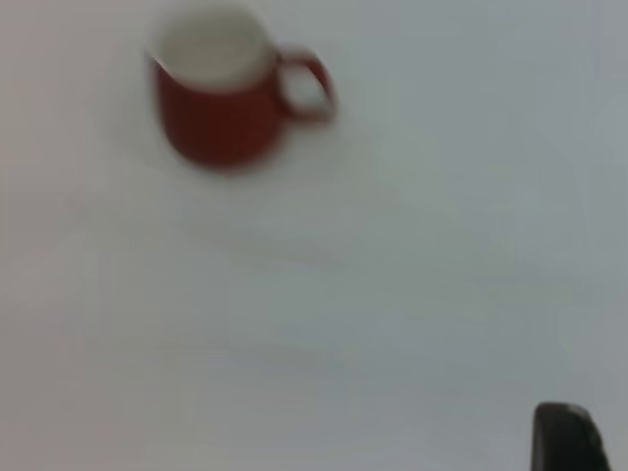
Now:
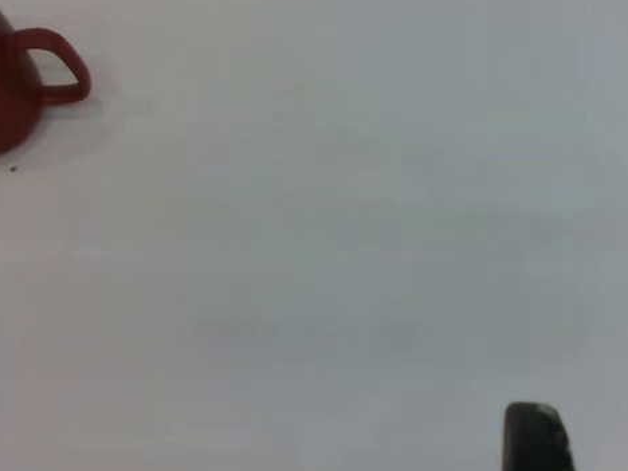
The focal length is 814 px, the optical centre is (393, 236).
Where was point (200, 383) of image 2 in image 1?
[239, 434]
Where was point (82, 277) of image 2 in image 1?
[137, 317]
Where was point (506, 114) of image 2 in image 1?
[560, 198]
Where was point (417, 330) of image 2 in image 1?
[455, 404]
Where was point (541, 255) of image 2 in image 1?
[583, 342]
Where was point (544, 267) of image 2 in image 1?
[585, 354]
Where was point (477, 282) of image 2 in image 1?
[517, 362]
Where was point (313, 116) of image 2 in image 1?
[372, 181]
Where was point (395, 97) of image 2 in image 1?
[452, 170]
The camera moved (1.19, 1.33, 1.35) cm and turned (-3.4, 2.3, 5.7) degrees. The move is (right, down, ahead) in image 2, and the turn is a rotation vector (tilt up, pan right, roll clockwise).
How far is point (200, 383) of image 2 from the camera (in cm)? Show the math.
In image 1: (239, 434)
Lens distortion: small
Without the rotation = (239, 434) rotated by (3.4, -2.3, -5.7) degrees = (225, 401)
Parallax in x = 225 − 200 = 25 px
Pixels from centre = 225 − 393 = -168 px
Depth = (focal length × move right − pixels from centre × move ahead) / parallax = (814 × 1.19 − (-168) × 1.35) / 25 = (968.66 − (-226.8)) / 25 = 1195.46 / 25 = 47.8 cm
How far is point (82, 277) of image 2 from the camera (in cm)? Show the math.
In image 1: (137, 317)
Lens distortion: small
Without the rotation = (137, 317) rotated by (3.4, -2.3, -5.7) degrees = (109, 296)
Parallax in x = 109 − 82 = 27 px
Pixels from centre = 109 − 393 = -284 px
Depth = (focal length × move right − pixels from centre × move ahead) / parallax = (814 × 1.19 − (-284) × 1.35) / 27 = (968.66 − (-383.4)) / 27 = 1352.06 / 27 = 50.1 cm
